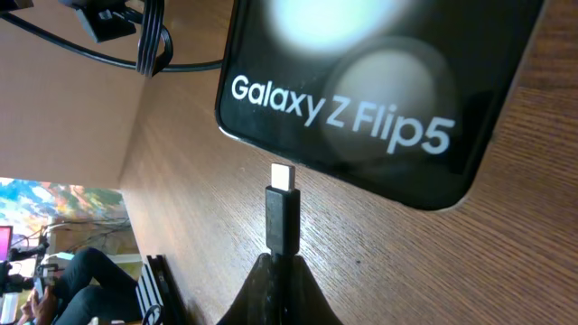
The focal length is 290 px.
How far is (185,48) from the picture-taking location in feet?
1.52

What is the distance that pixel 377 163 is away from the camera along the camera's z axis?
60 millimetres

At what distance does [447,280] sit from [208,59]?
0.36 metres

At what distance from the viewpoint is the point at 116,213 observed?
2.02m

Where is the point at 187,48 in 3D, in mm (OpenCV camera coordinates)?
(-155, -178, 458)

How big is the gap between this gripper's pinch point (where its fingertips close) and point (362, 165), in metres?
0.05

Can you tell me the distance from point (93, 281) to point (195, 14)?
135.0 centimetres

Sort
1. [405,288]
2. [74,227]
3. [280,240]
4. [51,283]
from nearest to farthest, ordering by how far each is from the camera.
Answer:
[280,240], [405,288], [51,283], [74,227]

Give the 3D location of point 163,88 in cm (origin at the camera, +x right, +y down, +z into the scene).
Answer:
(-21.7, -13.0, 51.7)

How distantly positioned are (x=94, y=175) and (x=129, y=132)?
12.4cm

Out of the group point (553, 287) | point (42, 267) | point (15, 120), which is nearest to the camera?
point (553, 287)

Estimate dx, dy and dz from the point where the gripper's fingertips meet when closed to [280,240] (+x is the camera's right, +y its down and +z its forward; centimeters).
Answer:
(-0.2, -1.1, -0.7)

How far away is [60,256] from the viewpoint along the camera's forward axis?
62.12 inches

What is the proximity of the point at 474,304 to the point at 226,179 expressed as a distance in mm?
236

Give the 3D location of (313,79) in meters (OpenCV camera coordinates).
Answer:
(0.006, -0.019, 0.067)

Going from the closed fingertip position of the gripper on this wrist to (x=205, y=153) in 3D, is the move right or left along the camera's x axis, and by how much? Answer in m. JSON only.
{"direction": "left", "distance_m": 0.098}

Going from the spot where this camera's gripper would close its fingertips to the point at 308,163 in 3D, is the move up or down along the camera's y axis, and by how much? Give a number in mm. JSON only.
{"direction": "up", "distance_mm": 34}

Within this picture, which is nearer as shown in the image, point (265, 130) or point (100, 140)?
point (265, 130)

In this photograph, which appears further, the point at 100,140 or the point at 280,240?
the point at 100,140

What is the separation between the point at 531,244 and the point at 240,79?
13.2 centimetres

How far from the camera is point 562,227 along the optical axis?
0.370 feet

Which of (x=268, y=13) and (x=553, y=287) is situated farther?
(x=553, y=287)

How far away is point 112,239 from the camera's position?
1915 millimetres

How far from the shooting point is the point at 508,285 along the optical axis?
12.2cm

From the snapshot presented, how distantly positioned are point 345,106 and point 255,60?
0.094 ft

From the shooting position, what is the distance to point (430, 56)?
5.4cm

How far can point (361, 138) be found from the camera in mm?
62
